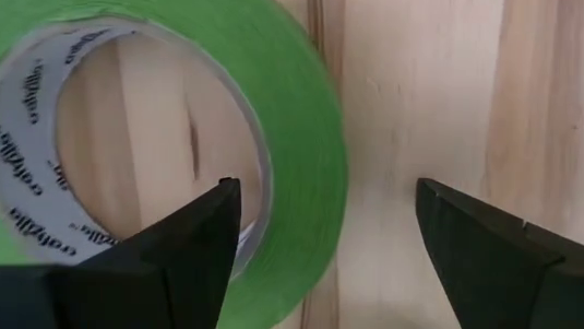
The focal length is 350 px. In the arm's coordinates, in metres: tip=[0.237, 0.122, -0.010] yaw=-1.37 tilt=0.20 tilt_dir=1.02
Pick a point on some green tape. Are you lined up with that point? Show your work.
Green tape: pixel (274, 66)
Where the gripper would land: (332, 197)
Error right in the picture ~ -0.013 m
Error up in the picture ~ 0.040 m
Picture right, in the arm's axes = (cos(yaw), sin(yaw)) = (cos(-1.37), sin(-1.37)) = (0.199, -0.980)
Picture up, in the arm's axes = (-sin(yaw), cos(yaw)) = (0.980, 0.199)
Move = error right * picture right + error up * picture up = -0.013 * (0.199, -0.980) + 0.040 * (0.980, 0.199) = (0.037, 0.021) m
New position = tip + move = (0.237, 0.122) + (0.037, 0.021) = (0.274, 0.143) m
Distance to move = sqrt(0.037**2 + 0.021**2) = 0.043 m
Lined up (within 0.02 m)? 0.043 >= 0.02, so no
